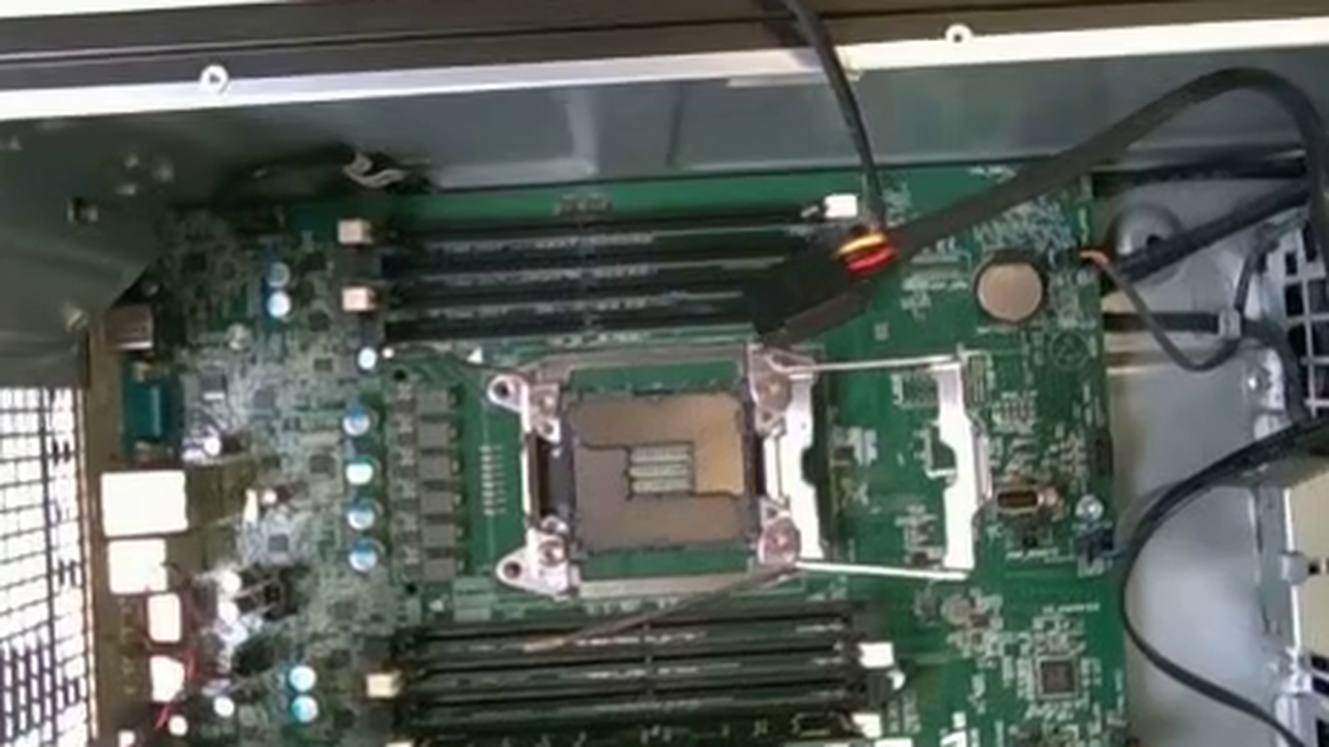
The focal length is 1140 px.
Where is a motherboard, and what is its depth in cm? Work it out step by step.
Location: (557, 535)
Edges: (197, 556), (1108, 531)
Apparent size = √((1108 − 197)² + (556 − 531)²) = 911 px
Actual size ≈ 28.6 cm
Depth = focal length × actual size / apparent size = 1140 × 28.6 / 911 = 35.8 cm
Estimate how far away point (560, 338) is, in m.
0.359
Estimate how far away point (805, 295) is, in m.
0.224
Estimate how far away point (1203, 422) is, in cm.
37.5
